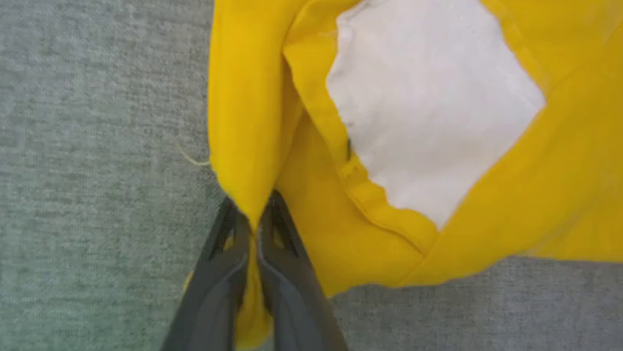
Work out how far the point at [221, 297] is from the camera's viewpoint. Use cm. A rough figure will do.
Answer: It's 7cm away.
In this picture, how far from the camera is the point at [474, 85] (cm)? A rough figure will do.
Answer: About 11cm.
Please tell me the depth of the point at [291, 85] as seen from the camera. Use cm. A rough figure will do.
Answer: I'd estimate 9cm.
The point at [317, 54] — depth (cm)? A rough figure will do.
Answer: Close to 10cm.
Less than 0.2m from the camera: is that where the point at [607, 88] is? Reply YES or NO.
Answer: YES
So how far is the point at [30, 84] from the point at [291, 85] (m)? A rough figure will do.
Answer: It comes to 0.06m.
